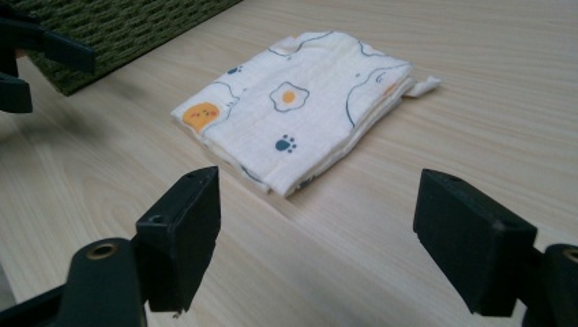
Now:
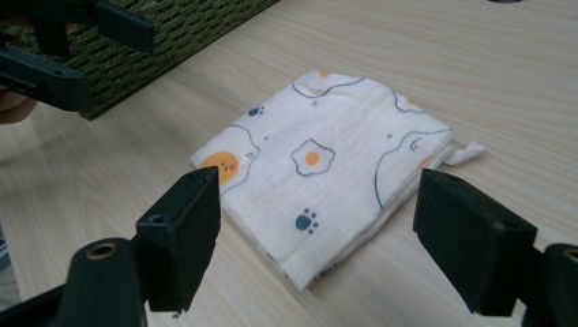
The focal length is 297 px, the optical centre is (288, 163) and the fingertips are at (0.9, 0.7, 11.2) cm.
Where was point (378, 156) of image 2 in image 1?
[348, 90]
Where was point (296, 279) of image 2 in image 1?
[277, 187]
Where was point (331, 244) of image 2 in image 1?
[309, 157]
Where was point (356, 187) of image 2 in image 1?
[329, 114]
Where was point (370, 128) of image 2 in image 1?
[340, 71]
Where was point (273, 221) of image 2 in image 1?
[254, 146]
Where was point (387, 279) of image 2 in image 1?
[363, 186]
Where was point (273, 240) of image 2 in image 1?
[254, 159]
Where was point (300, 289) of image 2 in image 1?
[281, 195]
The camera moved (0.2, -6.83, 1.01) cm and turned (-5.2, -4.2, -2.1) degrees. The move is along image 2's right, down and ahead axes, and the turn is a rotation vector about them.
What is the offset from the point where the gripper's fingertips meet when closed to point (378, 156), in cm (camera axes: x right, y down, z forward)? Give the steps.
Match in image 1: (348, 90)
Lens distortion: small
With the camera's turn undone = (348, 90) rotated by (5.2, 4.2, 2.1) degrees = (376, 62)
Disparity in y = 62 - 156 = -94 px
Pixels from centre = 62 - 163 = -101 px
Depth = (focal length * move down - pixels from centre * move ahead) / disparity = (297 * (-6.83) - (-101) * 1.01) / (-94) = (-2028.51 - (-102.01)) / (-94) = -1926.5 / (-94) = 20.5 cm
Right of the camera = (x - centre x) * depth / focal length = (378 - 288) * 20.5 / 297 = 6.2 cm
Down from the camera = (y - centre y) * depth / focal length = (156 - 163) * 20.5 / 297 = -0.5 cm
From the fingertips = (right, down, depth) - fingertips = (6.2, -0.5, 20.5) - (0.9, 0.7, 11.2) = (5.3, -1.2, 9.3) cm
Between the fingers? no
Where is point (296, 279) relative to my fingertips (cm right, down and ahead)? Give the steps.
Match in image 1: (277, 187)
Lens distortion: small
With the camera's turn undone = (277, 187) rotated by (5.2, 4.2, 2.1) degrees = (298, 160)
Disparity in y = 160 - 279 = -119 px
Pixels from centre = 160 - 163 = -3 px
Depth = (focal length * move down - pixels from centre * move ahead) / disparity = (297 * (-6.83) - (-3) * 1.01) / (-119) = (-2028.51 - (-3.03)) / (-119) = -2025.48 / (-119) = 17.0 cm
Right of the camera = (x - centre x) * depth / focal length = (296 - 288) * 17.0 / 297 = 0.5 cm
Down from the camera = (y - centre y) * depth / focal length = (279 - 163) * 17.0 / 297 = 6.6 cm
From the fingertips = (right, down, depth) - fingertips = (0.5, 6.6, 17.0) - (0.9, 0.7, 11.2) = (-0.4, 5.9, 5.8) cm
Between the fingers? no
